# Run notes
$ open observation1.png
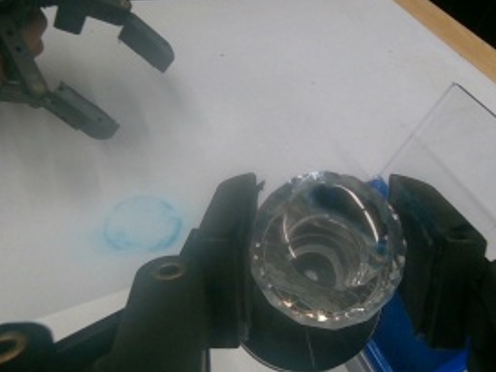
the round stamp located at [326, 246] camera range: 8.4 centimeters
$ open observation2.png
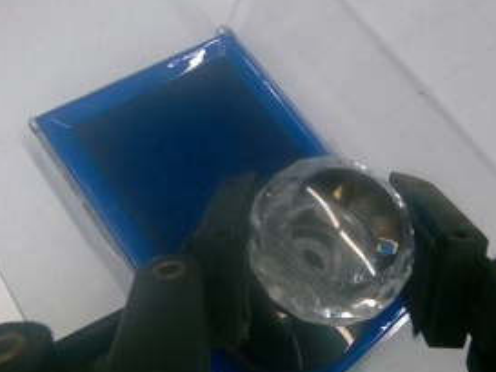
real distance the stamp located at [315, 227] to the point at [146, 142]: 8.7 centimeters
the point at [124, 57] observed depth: 18.0 centimeters
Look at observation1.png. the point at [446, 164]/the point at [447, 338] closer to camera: the point at [447, 338]
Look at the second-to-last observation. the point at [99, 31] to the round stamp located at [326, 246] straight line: 39.9 centimeters
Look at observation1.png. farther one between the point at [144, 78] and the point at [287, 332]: the point at [144, 78]
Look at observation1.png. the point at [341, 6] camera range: 48.9 centimeters
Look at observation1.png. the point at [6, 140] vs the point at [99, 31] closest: the point at [6, 140]
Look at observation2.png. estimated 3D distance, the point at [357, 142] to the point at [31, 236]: 13.4 centimeters
